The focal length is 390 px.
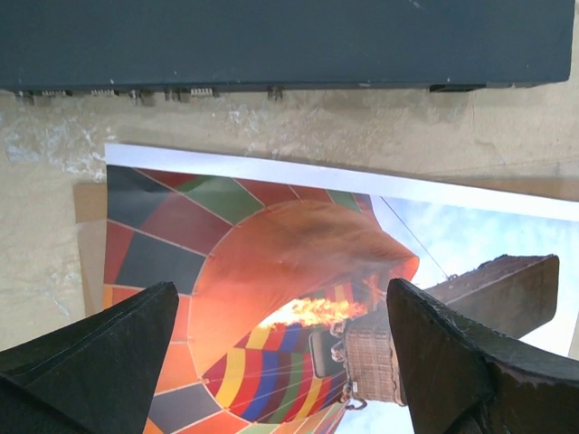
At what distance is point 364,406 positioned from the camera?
327mm

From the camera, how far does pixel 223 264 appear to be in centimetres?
29.5

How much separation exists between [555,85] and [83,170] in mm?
368

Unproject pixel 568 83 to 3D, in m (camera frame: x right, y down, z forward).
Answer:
(0.226, -0.108, 0.305)

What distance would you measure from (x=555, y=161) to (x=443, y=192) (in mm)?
105

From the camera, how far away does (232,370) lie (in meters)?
0.309

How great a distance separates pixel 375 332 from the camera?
31.6cm

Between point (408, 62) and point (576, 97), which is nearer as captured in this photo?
point (408, 62)

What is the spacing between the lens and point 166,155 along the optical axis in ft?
0.909

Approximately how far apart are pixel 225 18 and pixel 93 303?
220 millimetres

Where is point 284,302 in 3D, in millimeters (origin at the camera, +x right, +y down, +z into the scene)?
(-4, 67, 304)

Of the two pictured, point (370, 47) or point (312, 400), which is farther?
point (312, 400)

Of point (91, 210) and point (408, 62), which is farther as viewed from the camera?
point (91, 210)

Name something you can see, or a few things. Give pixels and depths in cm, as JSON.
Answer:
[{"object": "brown backing panel", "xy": [90, 234], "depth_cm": 28.3}]

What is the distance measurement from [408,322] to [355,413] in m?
0.246

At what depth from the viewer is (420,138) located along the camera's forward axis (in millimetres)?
300

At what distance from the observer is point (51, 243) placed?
0.929ft

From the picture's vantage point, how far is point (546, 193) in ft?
1.045
